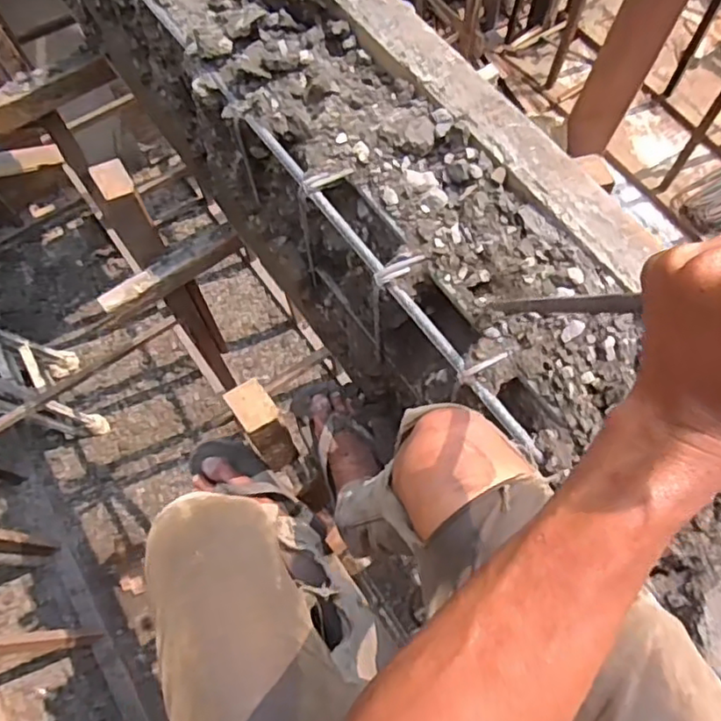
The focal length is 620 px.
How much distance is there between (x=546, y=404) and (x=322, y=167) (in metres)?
0.38

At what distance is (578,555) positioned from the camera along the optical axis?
269 mm

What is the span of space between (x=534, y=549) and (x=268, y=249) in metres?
0.80

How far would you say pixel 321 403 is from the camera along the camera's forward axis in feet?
3.11

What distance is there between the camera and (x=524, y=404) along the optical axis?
64.6 centimetres

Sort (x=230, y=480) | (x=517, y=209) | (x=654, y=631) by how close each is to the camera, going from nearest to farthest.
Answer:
(x=654, y=631) → (x=517, y=209) → (x=230, y=480)

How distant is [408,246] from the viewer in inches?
27.55

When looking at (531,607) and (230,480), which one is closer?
(531,607)

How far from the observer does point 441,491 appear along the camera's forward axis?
18.74 inches

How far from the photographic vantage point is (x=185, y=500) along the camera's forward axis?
0.53 meters

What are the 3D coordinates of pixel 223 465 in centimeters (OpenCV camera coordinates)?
(-20.1, 15.4, 91.0)

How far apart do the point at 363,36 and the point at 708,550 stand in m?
0.70

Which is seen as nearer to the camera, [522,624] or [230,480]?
[522,624]

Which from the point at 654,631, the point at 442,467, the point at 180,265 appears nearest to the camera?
the point at 654,631

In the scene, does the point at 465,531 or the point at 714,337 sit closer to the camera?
the point at 714,337

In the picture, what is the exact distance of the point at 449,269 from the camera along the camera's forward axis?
0.69 metres

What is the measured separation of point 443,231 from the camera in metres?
0.69

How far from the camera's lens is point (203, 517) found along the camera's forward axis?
513 mm

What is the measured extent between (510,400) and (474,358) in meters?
0.06

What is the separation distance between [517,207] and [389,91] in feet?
0.77

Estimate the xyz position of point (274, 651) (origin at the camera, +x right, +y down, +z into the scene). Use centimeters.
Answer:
(-6.2, 21.1, 45.1)

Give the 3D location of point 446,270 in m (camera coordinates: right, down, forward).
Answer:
(0.097, -0.101, 0.687)

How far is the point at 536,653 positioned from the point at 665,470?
0.10 metres
